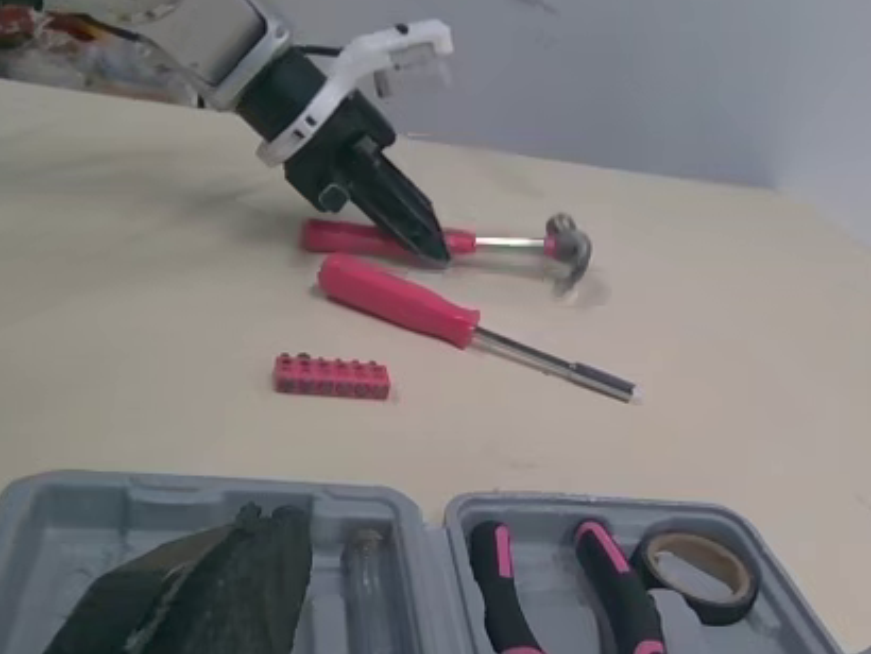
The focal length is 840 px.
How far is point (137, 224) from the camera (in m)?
0.448
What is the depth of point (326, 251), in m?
0.479
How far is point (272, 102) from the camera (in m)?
0.432
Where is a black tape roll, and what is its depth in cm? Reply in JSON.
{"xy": [716, 559], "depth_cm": 31.0}
